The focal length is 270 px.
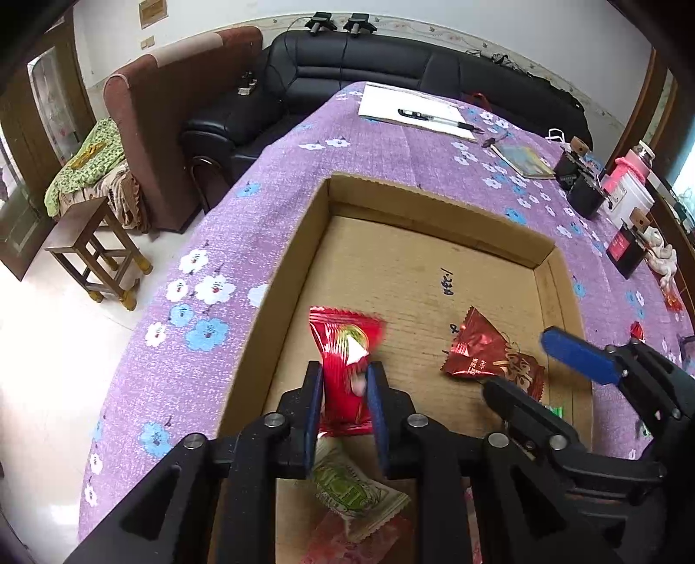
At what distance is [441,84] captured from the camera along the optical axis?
2.912ft

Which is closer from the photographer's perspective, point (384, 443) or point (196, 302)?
point (384, 443)

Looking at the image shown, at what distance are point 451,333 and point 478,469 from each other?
0.361 feet

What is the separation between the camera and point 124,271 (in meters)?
0.912

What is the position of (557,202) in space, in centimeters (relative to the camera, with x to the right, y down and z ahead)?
(31.2, -14.1, 27.5)

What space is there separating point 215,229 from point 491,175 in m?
0.322

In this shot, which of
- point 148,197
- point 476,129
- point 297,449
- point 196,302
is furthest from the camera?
point 148,197

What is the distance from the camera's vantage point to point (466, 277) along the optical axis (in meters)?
0.187

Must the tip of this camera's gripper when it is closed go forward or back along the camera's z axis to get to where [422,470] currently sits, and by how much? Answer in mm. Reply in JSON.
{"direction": "back", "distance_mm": 72}

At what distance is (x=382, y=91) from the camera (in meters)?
0.385

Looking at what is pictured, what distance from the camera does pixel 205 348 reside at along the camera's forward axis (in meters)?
0.143

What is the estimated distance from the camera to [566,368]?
0.143 metres

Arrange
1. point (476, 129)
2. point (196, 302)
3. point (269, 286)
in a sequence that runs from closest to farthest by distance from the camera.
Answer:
point (269, 286) < point (196, 302) < point (476, 129)

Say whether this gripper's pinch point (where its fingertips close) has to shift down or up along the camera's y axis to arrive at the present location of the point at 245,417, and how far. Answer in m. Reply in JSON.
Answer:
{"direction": "down", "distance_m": 0.023}

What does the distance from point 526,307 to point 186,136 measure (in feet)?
4.168

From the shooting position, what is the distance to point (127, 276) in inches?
39.82

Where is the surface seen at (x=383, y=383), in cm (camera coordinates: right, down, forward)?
(1.6, 3.3, 10.0)

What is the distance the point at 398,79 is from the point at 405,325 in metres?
1.320

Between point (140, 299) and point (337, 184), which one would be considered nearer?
point (337, 184)

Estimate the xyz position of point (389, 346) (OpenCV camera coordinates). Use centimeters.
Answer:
(2.8, 2.8, 15.7)

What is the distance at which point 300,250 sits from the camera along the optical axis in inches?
6.40

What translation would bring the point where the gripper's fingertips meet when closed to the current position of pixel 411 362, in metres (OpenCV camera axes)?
(0.041, 0.003, 0.022)

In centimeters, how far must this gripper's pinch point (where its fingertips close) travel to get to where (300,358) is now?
3.2

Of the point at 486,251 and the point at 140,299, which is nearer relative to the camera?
the point at 486,251

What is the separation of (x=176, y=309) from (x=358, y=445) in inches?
5.58

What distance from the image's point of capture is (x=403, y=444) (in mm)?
71

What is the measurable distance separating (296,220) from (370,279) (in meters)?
0.076
